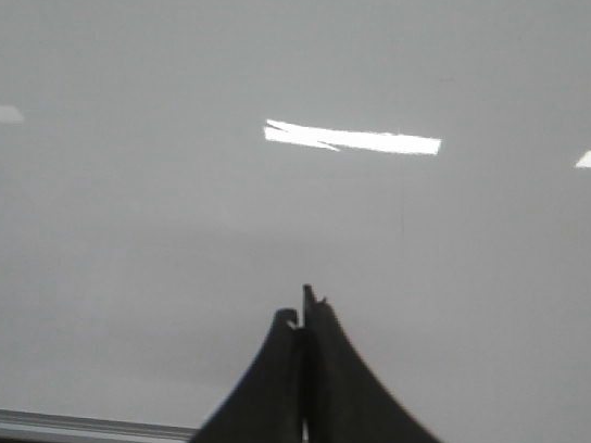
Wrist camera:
The distance from the camera to point column 437, row 267 is 0.349 metres.
From where the picture was taken, point column 391, row 261 is about 0.349 metres away.
The depth of point column 200, row 143 is 0.350 metres.
In this image, the depth of point column 348, row 30 is roughly 0.343 metres.
Measured point to point, point column 348, row 30 and point column 391, row 261 are 0.152 metres apart.
The image puts point column 153, row 289 at a depth of 0.354 metres.
